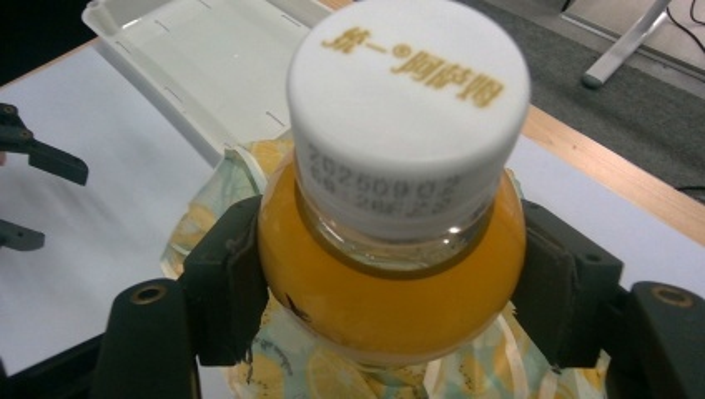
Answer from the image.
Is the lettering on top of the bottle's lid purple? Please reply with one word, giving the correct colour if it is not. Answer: Gold
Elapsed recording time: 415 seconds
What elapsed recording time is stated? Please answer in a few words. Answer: 415 seconds
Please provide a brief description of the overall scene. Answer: A bottle of orange liquid stands between the dark jaws of a gripper, above a table with a white surface. Beneath the bottle lies a pale material printed with a yellow fruit-like pattern, and an empty white tray rests behind it. A grey floor is visible in the background.
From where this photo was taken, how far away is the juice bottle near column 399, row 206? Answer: Around 5.3 cm.
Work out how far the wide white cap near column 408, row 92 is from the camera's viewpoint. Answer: Around 5.1 cm.
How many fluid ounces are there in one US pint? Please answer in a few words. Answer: 16 fluid ounces
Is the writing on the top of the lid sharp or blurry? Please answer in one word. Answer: Blurry
